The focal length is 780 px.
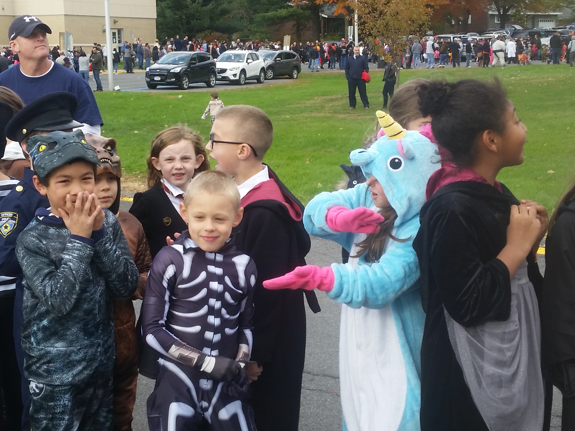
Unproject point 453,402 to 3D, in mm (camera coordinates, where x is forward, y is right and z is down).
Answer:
(2601, 550, 619)

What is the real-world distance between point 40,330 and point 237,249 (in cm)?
84

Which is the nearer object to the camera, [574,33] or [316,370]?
[316,370]

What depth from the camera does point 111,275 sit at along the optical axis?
3074mm

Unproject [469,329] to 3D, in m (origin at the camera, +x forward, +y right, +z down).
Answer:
(2.58, 0.60, 0.37)

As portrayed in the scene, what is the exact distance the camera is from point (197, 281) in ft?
9.72

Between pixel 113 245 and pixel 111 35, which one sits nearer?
pixel 113 245

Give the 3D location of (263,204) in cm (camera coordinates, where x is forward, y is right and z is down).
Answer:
(313, -10, -5)

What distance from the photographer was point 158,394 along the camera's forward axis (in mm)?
3003

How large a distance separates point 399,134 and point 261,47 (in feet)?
178

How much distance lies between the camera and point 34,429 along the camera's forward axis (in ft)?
10.1

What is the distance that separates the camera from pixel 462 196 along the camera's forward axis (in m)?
2.55

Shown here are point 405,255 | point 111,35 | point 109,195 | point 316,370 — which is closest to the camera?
point 405,255

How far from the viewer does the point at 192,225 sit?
293cm

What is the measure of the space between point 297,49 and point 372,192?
4962 centimetres

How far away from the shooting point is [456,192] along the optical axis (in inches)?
101

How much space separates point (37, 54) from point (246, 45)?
4747 cm

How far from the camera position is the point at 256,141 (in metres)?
3.31

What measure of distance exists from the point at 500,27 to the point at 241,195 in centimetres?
7645

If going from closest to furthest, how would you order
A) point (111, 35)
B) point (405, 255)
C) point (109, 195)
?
point (405, 255) → point (109, 195) → point (111, 35)

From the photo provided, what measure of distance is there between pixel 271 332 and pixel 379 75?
35.1 m

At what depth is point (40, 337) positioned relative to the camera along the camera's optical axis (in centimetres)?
303
